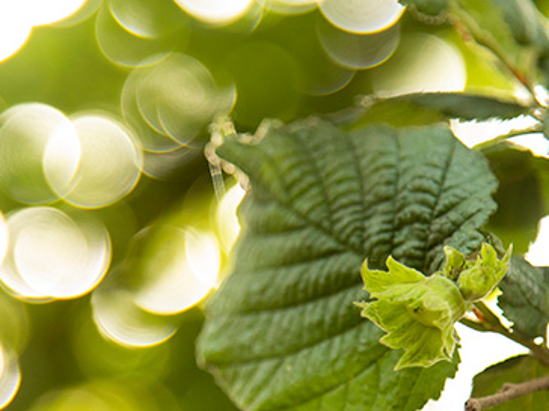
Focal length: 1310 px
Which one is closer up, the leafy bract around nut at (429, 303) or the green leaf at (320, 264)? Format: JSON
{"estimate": "leafy bract around nut"}
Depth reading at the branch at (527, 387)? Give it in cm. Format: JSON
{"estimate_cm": 37.6}
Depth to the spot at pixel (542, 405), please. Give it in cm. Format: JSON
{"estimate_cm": 44.4}
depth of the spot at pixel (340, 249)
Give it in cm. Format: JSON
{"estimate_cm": 38.7}
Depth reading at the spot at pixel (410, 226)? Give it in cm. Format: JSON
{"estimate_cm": 38.0}
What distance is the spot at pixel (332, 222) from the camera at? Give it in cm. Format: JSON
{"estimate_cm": 38.6}
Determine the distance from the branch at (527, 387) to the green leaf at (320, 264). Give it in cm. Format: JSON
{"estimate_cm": 7.0}
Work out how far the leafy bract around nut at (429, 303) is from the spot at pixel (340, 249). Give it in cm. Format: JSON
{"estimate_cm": 6.0}
